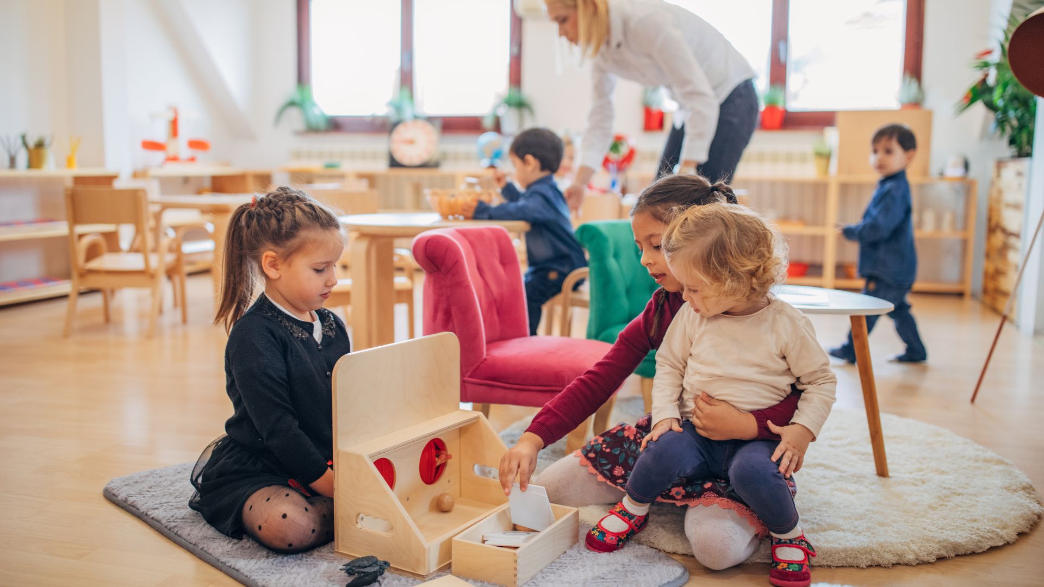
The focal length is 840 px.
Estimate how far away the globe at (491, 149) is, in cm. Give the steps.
Edges: (490, 131), (490, 167)
Actual size ≈ 22.3 cm
Size in the image = 167 - 131 = 36 px
Depth = focal length * actual size / size in the image = 840 * 22.3 / 36 = 520.3 cm
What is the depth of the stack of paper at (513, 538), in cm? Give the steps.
Edges: (482, 535), (536, 535)
Actual size ≈ 9.6 cm
Size in the image = 536 - 482 = 54 px
Depth = focal length * actual size / size in the image = 840 * 9.6 / 54 = 149.3 cm
